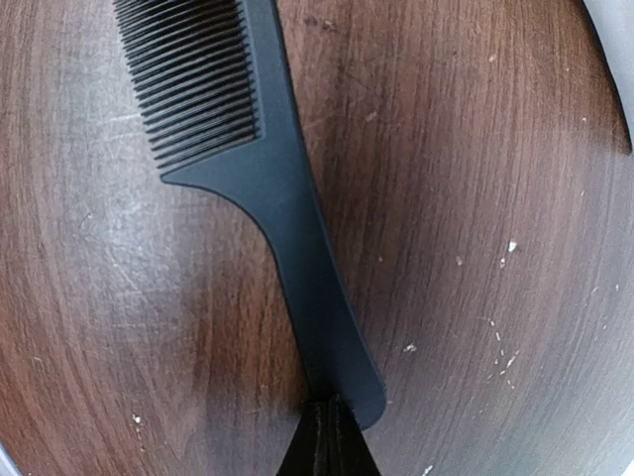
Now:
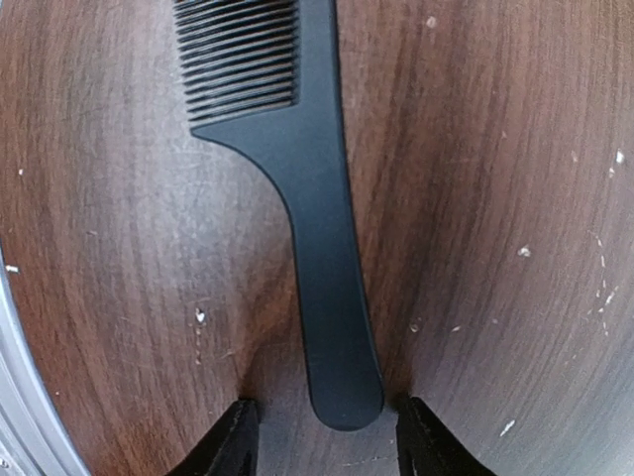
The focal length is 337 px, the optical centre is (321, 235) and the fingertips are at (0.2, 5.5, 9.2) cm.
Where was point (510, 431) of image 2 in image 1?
[431, 473]
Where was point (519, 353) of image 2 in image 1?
[420, 420]
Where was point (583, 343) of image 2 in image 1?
[488, 400]
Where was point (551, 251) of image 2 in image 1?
[438, 342]
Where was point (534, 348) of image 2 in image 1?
[435, 414]
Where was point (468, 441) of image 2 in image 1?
out of view
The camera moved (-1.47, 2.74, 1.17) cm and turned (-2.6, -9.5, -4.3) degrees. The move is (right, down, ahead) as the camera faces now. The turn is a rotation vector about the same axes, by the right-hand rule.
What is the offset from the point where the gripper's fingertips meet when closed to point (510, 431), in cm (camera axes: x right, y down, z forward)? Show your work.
Match in image 1: (431, 473)
Lens distortion: too large to triangulate
Depth by eye ≈ 10.4 cm
Right of the camera ≈ 7.5 cm
Down from the camera ≈ 7.8 cm
From the fingertips = (right, down, depth) − fingertips = (7.5, 7.8, 10.4) − (0.2, 5.5, 9.2) = (7.3, 2.3, 1.2) cm
Is that point where the fingertips would close? no
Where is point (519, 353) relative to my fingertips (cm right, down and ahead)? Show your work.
Match in image 1: (420, 420)
Lens distortion: too large to triangulate
Depth by eye ≈ 9.0 cm
Right of the camera ≈ 6.3 cm
Down from the camera ≈ 3.7 cm
From the fingertips = (right, down, depth) − fingertips = (6.3, 3.7, 9.0) − (0.2, 5.5, 9.2) = (6.1, -1.8, -0.2) cm
Is that point where the fingertips would close? no
